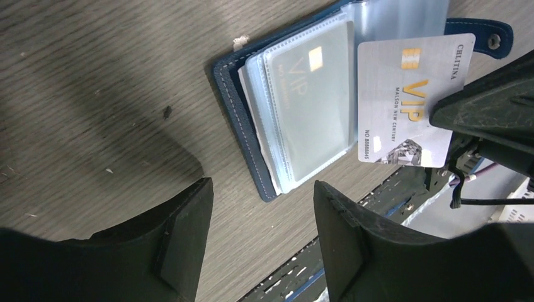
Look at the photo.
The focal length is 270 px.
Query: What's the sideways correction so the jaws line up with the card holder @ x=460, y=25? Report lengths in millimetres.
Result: Lining my fingers up with the card holder @ x=460, y=25 takes a sideways move of 131 millimetres to the right.
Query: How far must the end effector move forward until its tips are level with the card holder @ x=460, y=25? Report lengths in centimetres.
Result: Along where the gripper points, the separation between its tips and the card holder @ x=460, y=25 is 9.5 centimetres.
